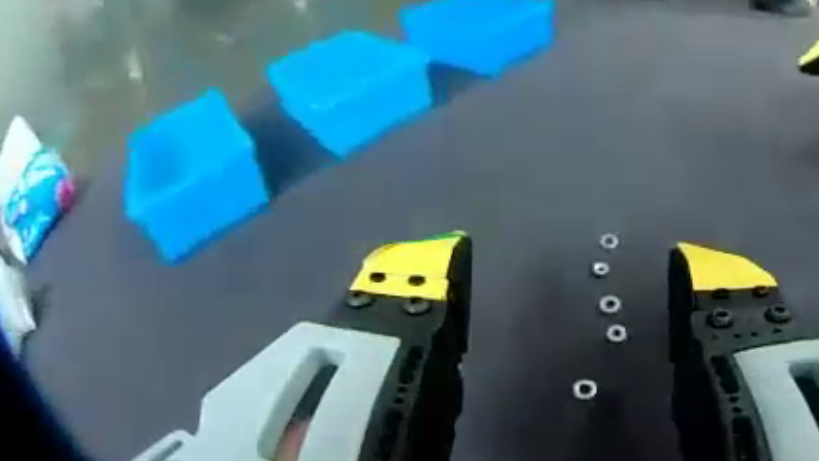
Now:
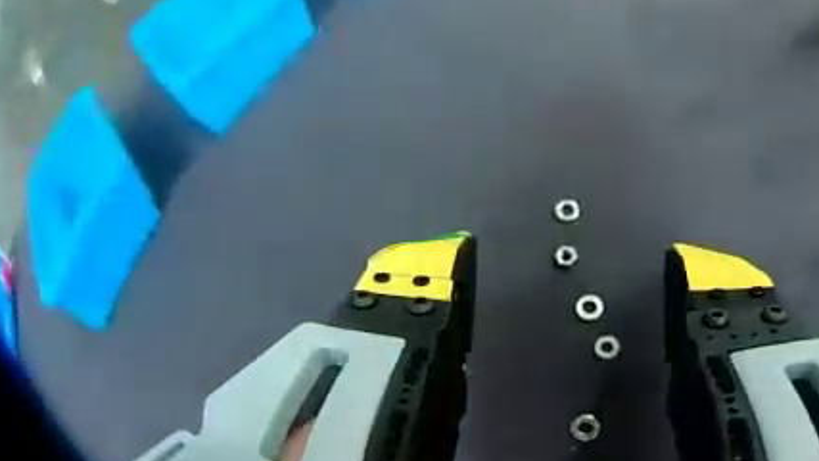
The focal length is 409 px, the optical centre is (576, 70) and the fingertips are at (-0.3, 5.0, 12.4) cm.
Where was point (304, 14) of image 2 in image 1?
[425, 87]
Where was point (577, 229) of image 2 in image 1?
[614, 256]
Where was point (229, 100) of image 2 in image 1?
[351, 135]
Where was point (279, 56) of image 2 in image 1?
[397, 114]
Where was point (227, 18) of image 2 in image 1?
[357, 74]
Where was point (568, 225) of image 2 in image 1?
[608, 252]
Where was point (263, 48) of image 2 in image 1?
[386, 103]
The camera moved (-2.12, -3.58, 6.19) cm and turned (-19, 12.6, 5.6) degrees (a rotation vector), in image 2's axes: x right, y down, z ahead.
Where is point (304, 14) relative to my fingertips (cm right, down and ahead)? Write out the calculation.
Same point in image 1: (425, 87)
Lens distortion: too large to triangulate
Depth by eye ≈ 23.8 cm
Right of the camera ≈ -19.1 cm
Down from the camera ≈ -3.9 cm
Offset = (right, down, depth) - fingertips = (-19.1, -3.9, 23.8) - (-0.3, 5.0, 12.4) = (-18.8, -8.9, 11.4) cm
Would closing now pinch that exact spot? no
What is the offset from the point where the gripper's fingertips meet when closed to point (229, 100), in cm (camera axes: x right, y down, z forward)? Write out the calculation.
Same point in image 1: (351, 135)
Lens distortion: too large to triangulate
Depth by eye ≈ 18.6 cm
Right of the camera ≈ -21.8 cm
Down from the camera ≈ 1.9 cm
Offset = (right, down, depth) - fingertips = (-21.8, 1.9, 18.6) - (-0.3, 5.0, 12.4) = (-21.5, -3.1, 6.2) cm
Would closing now pinch that exact spot? no
